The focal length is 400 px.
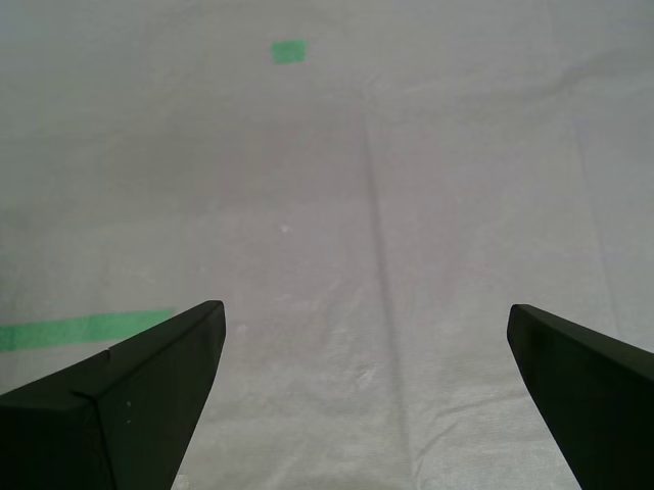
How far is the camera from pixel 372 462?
277 mm

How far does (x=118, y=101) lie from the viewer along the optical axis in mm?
319

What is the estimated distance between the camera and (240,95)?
1.054 feet

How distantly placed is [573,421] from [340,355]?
0.710 feet

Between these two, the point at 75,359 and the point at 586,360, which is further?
the point at 75,359

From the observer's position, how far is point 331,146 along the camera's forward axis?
0.315 metres

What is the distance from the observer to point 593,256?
304mm

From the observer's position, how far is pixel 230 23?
0.332 m

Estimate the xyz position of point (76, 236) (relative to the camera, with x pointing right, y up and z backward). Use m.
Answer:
(-0.198, 0.008, -0.301)

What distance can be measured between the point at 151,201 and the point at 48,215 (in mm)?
80

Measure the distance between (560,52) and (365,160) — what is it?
0.194m

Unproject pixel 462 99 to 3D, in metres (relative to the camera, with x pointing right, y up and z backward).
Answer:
(0.106, 0.121, -0.323)

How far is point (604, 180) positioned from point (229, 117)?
12.04 inches

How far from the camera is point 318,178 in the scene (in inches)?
12.24

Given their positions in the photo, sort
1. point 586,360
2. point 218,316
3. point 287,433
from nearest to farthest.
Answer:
point 586,360, point 218,316, point 287,433

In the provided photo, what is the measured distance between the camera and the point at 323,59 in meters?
0.328

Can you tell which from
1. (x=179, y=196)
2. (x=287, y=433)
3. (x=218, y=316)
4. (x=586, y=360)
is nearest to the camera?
(x=586, y=360)

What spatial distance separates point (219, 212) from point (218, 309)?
21.6cm

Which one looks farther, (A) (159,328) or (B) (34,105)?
(B) (34,105)

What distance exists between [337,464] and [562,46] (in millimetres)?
381

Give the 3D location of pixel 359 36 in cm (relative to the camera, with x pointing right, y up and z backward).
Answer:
(2.1, 17.8, -33.2)

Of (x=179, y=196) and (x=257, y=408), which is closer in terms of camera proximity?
(x=257, y=408)

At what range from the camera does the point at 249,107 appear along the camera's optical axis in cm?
32.0
